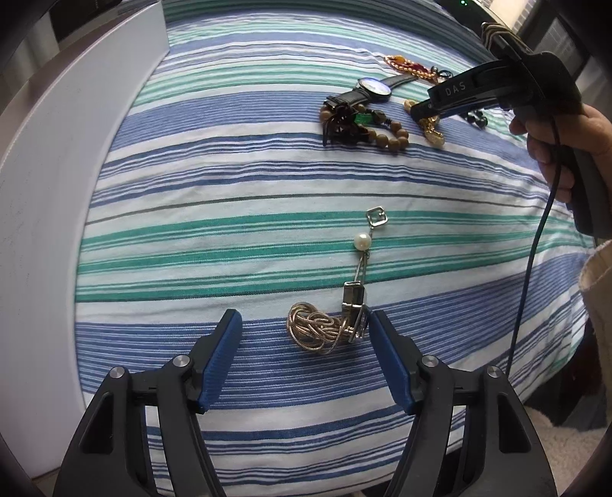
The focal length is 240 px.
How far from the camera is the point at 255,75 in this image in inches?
7.71

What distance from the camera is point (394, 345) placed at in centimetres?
8.5

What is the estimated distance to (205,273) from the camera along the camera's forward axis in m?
0.13

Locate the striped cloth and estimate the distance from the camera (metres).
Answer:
(229, 190), 0.148 metres

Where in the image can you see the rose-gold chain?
(317, 330)

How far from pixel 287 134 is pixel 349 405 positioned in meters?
0.20

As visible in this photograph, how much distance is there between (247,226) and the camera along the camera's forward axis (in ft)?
0.46

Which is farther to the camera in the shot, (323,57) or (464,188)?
(323,57)

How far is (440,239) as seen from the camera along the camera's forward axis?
6.25 inches

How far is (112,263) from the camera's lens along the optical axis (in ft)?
0.40

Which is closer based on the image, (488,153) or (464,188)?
(464,188)

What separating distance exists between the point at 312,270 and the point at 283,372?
6.2cm

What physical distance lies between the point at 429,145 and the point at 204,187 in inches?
8.19

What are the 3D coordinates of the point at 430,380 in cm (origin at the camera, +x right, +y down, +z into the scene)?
(4.3, 4.4, 6.3)

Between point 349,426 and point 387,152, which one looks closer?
point 349,426

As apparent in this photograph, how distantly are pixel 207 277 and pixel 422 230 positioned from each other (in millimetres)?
150

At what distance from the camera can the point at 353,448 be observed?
10.5 centimetres

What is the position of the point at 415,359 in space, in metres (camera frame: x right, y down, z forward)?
(0.042, 0.041, 0.076)

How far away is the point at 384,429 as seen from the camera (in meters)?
0.11
